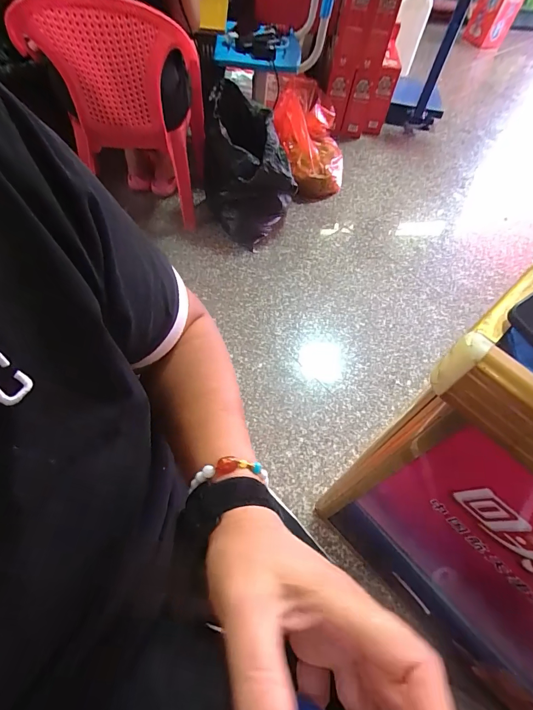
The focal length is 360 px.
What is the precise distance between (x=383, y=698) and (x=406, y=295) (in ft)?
3.91

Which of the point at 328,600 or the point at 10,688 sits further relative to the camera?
the point at 10,688

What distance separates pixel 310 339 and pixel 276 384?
193mm

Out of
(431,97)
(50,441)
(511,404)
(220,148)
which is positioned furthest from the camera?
(431,97)

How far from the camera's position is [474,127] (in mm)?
1742

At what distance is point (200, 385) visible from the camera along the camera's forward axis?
0.30 meters

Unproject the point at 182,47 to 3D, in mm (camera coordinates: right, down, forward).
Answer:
(-204, -750, 879)

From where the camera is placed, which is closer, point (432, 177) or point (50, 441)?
point (50, 441)

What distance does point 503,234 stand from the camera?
1369 millimetres

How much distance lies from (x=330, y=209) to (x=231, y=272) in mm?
533

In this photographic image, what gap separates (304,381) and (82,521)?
0.85m

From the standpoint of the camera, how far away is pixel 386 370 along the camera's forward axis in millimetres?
1087

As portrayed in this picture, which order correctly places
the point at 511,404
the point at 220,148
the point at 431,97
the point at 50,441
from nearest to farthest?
the point at 50,441 < the point at 511,404 < the point at 220,148 < the point at 431,97

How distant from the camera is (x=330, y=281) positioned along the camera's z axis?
1.24m

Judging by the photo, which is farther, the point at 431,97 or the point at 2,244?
the point at 431,97

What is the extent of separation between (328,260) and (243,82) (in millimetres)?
765

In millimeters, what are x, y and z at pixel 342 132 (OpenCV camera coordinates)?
(352, -1024, 1663)

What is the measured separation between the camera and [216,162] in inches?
46.49

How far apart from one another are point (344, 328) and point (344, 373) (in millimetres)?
161

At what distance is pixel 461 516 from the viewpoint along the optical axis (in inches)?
17.00

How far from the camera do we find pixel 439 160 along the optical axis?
173.7 cm

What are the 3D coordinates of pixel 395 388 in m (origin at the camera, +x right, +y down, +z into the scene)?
(0.377, 0.098, 1.053)

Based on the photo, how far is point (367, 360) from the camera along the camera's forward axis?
109.6cm
